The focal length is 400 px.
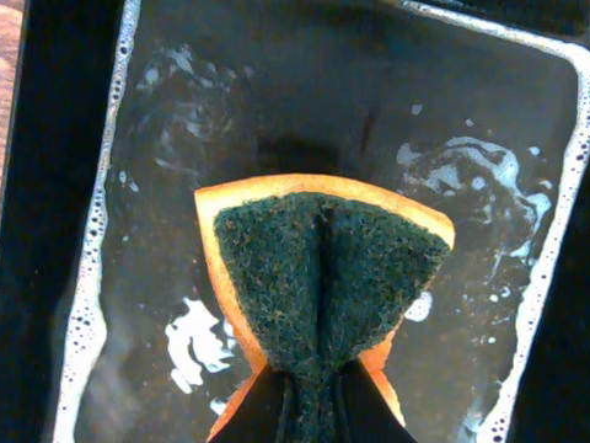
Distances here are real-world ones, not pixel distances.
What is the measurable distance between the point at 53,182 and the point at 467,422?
0.571 feet

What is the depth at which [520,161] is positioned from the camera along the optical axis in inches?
5.64

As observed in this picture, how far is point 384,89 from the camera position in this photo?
14.0cm

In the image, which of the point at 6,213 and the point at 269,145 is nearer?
the point at 6,213

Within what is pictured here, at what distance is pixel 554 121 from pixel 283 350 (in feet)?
0.432

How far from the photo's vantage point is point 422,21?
137 mm

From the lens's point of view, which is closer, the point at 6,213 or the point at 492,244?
the point at 6,213

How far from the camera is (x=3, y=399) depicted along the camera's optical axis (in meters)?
0.126

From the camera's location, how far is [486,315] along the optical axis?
15.1 cm

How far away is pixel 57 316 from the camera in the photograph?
0.144m

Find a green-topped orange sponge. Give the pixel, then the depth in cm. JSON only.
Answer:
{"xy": [321, 265], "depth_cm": 8.6}

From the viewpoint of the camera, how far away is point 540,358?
5.79 inches

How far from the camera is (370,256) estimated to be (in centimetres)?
8.4

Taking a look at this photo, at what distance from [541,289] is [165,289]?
0.468ft

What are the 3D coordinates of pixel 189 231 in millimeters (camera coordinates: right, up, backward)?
(-38, -4, -146)

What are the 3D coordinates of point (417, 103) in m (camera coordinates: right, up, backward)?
(0.044, 0.042, -0.141)

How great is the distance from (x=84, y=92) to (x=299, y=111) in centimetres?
6.9
